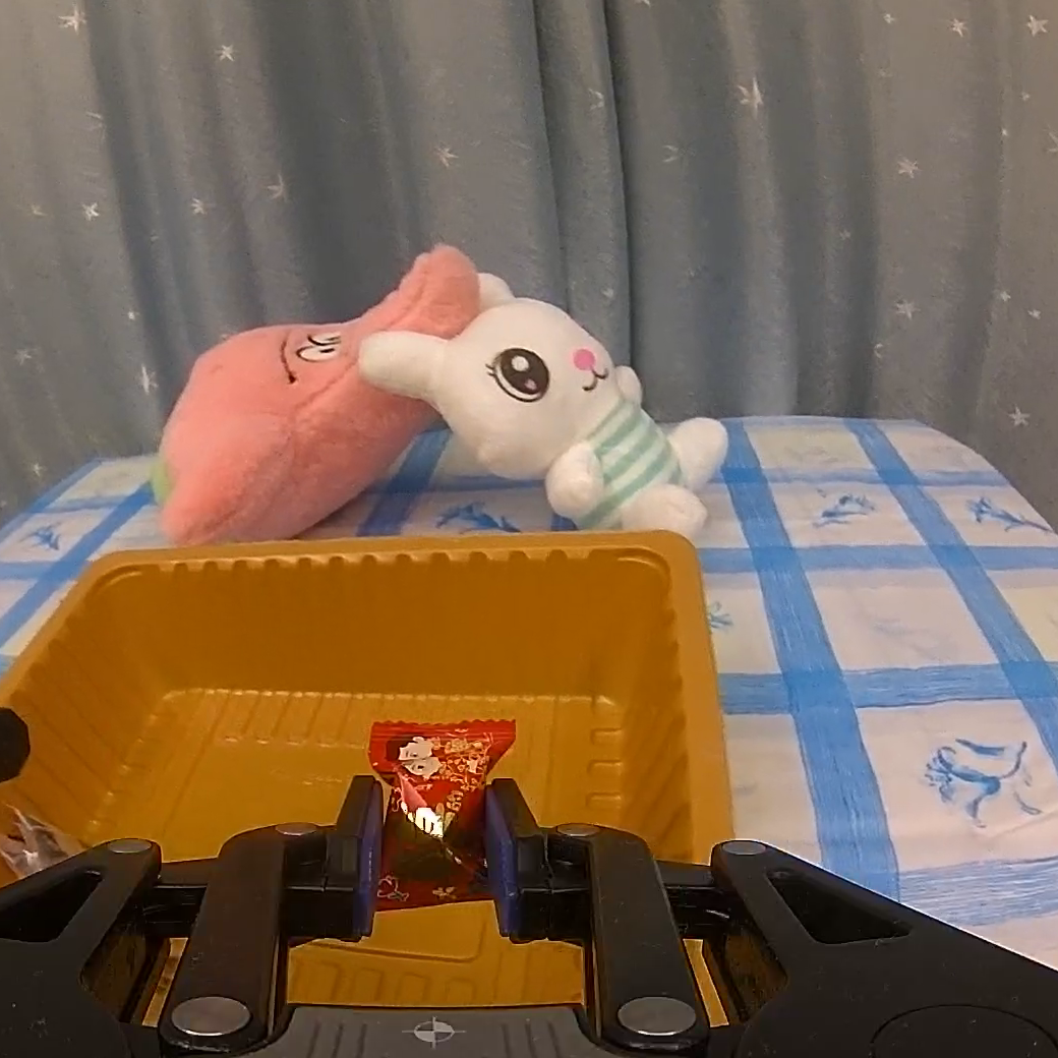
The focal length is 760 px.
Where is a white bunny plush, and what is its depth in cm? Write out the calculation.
Pixel: (522, 386)
Edge pixels: (452, 338), (706, 519)
Size in the image = √((706 - 452)² + (519 - 338)²) = 312 px
True size ≈ 15.2 cm
Depth = focal length × true size / size in the image = 760 × 15.2 / 312 = 37.0 cm
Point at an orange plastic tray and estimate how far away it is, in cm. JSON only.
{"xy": [199, 698], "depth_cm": 34.8}
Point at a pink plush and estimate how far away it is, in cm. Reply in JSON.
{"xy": [279, 431], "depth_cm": 40.1}
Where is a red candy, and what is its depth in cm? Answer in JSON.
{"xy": [431, 766], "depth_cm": 14.3}
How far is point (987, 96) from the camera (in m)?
0.386
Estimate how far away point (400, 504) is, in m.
0.500
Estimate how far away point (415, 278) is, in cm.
37.5
